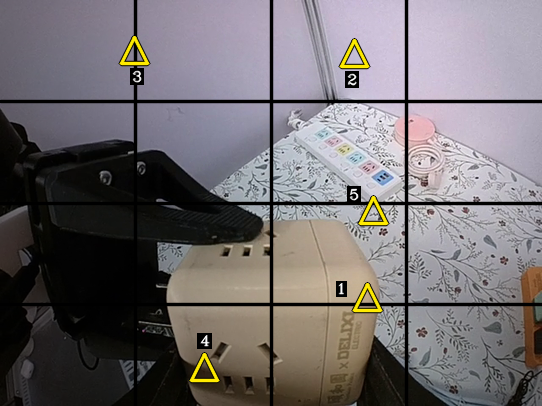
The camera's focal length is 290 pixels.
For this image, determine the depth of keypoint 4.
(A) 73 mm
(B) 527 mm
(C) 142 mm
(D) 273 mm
A
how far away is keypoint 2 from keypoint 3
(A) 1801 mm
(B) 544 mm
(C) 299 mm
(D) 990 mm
B
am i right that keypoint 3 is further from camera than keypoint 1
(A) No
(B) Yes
B
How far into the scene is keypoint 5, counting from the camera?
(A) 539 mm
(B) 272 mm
A
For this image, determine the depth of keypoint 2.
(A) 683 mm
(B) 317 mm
A
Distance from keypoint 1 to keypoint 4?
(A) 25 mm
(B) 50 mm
B
